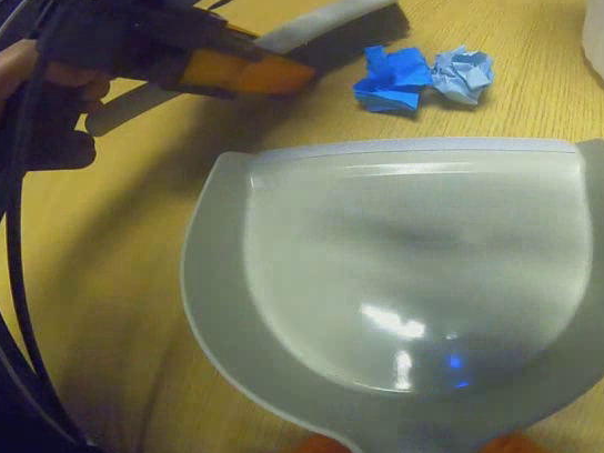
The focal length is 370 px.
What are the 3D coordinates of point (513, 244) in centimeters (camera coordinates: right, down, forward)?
(9.4, 0.7, 14.5)

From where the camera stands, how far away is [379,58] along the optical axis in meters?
0.24

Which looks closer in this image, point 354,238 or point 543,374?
point 543,374

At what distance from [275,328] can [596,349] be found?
13.7 cm

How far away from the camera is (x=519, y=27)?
0.25m

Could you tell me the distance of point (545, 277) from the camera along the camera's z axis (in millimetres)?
132

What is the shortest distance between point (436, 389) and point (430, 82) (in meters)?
0.21

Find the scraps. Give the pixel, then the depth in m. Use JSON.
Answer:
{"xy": [421, 77], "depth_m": 0.222}

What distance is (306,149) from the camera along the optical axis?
0.658ft

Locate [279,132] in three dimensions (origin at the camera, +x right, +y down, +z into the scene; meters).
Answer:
(-0.020, -0.081, 0.273)

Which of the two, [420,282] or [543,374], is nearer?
[543,374]

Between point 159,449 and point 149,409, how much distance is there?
0.108 feet

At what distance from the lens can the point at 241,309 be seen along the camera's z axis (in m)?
0.16

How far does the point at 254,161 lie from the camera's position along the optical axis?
20.5 centimetres

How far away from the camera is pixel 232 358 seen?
132mm

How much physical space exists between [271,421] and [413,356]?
0.10 metres

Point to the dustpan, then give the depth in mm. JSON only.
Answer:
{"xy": [415, 263], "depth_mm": 159}

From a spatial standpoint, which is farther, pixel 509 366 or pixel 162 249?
pixel 162 249

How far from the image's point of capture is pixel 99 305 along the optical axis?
10.79 inches
